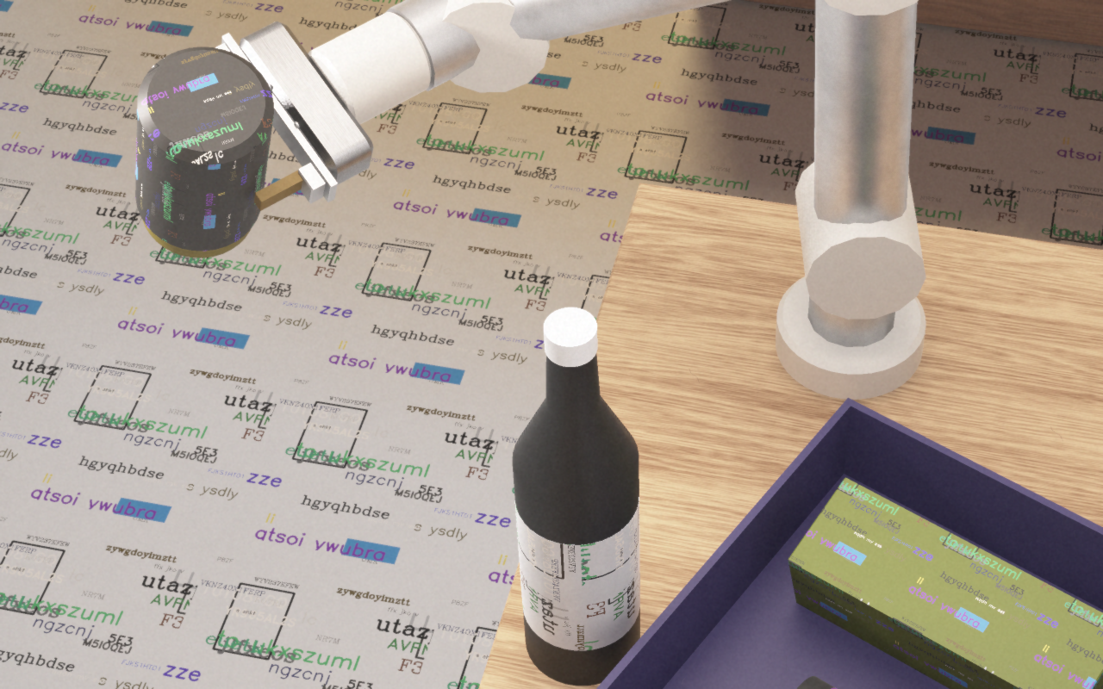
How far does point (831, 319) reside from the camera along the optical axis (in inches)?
62.21

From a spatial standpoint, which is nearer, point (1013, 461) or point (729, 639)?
point (729, 639)

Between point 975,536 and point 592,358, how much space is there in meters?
0.383

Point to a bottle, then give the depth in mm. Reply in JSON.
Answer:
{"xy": [577, 515], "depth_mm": 1317}

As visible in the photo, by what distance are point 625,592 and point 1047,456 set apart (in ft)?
1.163

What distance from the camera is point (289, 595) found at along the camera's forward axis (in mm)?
2528

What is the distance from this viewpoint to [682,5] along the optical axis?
144.6 centimetres

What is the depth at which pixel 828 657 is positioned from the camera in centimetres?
145.3

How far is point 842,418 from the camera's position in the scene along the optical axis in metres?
1.500

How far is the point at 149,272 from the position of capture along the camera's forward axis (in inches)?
113.54

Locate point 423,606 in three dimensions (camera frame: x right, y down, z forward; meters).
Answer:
(-0.144, 0.295, 2.511)

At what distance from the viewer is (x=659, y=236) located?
1725 millimetres

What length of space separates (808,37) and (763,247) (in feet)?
4.924

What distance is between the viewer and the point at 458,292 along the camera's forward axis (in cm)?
284.1

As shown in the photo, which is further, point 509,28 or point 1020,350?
point 1020,350

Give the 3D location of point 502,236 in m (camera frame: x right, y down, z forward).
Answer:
(-0.063, -0.141, 2.907)

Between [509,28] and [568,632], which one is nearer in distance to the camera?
[568,632]

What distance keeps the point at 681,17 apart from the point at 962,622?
6.299 feet
